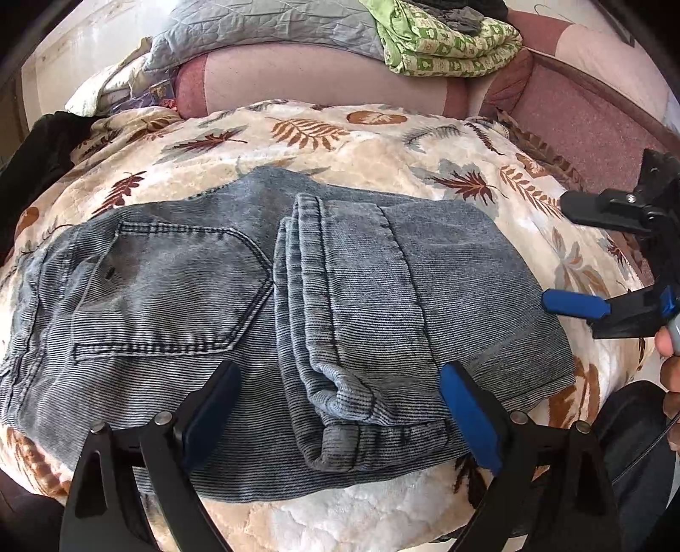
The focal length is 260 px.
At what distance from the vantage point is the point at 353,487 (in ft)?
0.332

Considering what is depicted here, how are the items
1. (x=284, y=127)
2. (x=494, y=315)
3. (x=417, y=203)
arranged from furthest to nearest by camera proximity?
(x=284, y=127) > (x=417, y=203) > (x=494, y=315)

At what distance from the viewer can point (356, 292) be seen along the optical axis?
0.141 metres

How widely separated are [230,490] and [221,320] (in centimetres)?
8.5

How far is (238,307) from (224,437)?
2.75 inches

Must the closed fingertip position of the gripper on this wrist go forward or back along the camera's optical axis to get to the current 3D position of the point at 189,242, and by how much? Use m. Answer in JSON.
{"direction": "forward", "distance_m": 0.024}

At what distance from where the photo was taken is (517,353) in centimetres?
12.9

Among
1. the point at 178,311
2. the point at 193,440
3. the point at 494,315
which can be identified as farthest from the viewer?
the point at 494,315

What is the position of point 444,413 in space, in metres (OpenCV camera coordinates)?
(0.048, 0.055, 0.103)

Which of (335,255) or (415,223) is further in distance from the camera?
(415,223)

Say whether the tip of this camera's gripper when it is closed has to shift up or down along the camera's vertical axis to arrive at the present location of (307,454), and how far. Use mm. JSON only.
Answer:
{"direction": "down", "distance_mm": 30}

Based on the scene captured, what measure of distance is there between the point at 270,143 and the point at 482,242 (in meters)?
0.295

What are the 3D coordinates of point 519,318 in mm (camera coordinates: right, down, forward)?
(124, 18, 147)

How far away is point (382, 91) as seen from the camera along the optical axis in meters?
0.497

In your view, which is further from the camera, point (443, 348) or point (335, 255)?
point (335, 255)

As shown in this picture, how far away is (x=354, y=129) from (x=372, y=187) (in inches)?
6.62

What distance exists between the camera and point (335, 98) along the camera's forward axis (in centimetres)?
49.8

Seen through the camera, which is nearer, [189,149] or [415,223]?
[415,223]

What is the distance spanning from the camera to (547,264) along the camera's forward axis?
0.205 meters

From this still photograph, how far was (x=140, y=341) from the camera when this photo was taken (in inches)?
3.98

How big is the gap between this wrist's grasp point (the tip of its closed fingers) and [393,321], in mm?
35

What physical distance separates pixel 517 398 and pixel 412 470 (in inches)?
2.77

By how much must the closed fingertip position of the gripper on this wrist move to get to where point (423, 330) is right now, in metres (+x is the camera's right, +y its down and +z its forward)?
(0.046, -0.014, 0.005)

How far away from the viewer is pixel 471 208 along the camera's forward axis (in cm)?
21.8

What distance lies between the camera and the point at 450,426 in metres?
0.101

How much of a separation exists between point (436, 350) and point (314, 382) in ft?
0.223

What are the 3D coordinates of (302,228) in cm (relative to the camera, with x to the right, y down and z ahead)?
(-2.3, -4.1, 16.1)
